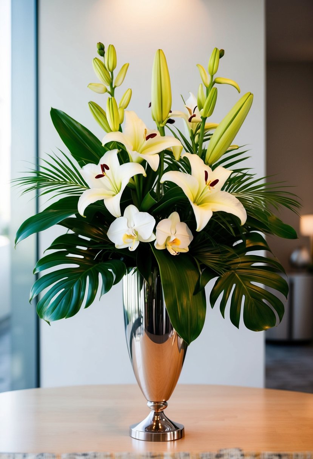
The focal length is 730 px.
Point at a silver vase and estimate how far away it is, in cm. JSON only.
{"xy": [151, 354], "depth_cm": 150.5}
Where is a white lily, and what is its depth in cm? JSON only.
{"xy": [206, 190], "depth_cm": 138.0}
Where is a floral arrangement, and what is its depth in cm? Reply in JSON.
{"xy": [160, 205], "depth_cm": 142.3}
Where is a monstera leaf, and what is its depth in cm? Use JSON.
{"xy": [249, 286], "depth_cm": 150.5}
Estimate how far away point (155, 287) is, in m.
1.491
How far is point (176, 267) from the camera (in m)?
1.414
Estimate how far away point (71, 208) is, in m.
1.466
